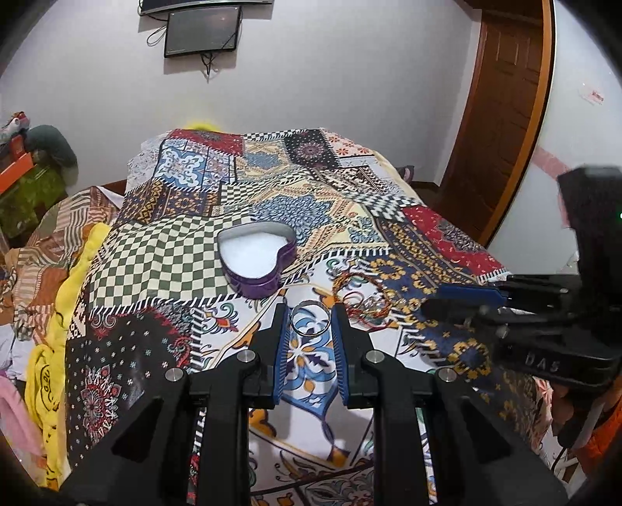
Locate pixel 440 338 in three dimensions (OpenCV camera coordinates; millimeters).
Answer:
(113, 77, 178)

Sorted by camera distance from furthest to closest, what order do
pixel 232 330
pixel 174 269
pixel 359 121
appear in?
1. pixel 359 121
2. pixel 174 269
3. pixel 232 330

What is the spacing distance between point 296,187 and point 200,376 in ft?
1.352

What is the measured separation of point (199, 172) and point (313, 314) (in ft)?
1.525

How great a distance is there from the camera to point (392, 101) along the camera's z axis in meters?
1.424

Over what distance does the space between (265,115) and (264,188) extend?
3.435ft

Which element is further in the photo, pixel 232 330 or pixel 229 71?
pixel 229 71

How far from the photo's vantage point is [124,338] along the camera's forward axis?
18.9cm

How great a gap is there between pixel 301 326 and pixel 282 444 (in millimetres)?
103

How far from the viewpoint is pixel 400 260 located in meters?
0.288

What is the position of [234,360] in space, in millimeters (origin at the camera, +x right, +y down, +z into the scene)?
(-28, 39, 76)

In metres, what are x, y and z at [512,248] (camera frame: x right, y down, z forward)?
(1.054, -0.009, 0.932)

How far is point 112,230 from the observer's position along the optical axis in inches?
14.31

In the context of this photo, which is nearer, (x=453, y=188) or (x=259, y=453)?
(x=259, y=453)

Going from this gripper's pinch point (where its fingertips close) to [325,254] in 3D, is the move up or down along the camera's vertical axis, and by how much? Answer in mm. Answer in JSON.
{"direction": "up", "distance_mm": 30}

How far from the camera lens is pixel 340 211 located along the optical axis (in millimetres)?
353

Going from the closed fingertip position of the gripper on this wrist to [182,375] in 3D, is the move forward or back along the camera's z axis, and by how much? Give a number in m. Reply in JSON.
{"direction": "back", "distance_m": 0.066}

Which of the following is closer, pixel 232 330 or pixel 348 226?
pixel 232 330

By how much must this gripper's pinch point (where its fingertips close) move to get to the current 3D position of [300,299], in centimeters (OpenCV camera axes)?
(-1.1, 1.2, 9.8)

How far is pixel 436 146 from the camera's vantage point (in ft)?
5.980

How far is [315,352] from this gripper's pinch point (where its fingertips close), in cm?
6.6

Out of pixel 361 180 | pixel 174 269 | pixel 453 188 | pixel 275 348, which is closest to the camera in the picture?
pixel 275 348

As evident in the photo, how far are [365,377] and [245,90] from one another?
4.817 feet

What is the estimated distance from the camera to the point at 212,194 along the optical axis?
0.478 meters

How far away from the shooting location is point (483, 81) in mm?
1218

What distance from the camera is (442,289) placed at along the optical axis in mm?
164

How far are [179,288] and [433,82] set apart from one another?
82.88 inches
